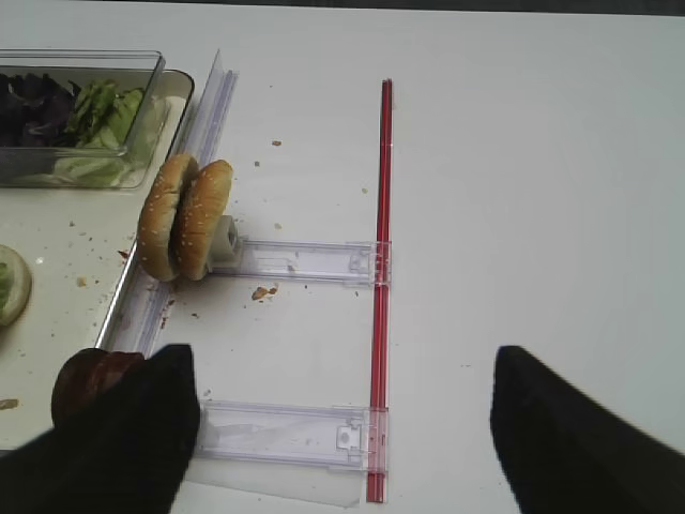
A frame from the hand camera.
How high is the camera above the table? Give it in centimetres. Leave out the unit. 34.0
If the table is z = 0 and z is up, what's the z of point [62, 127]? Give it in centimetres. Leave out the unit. 2.6
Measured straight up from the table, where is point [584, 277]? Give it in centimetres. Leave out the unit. 0.0
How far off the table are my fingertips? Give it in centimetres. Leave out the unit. 22.5
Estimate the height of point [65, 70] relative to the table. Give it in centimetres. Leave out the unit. 4.0
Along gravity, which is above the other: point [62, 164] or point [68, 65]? point [68, 65]
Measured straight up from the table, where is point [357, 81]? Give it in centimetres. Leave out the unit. 0.0
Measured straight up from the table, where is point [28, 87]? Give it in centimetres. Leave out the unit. 3.7
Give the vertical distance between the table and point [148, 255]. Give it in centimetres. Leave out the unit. 6.4
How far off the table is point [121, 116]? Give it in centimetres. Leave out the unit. 2.6
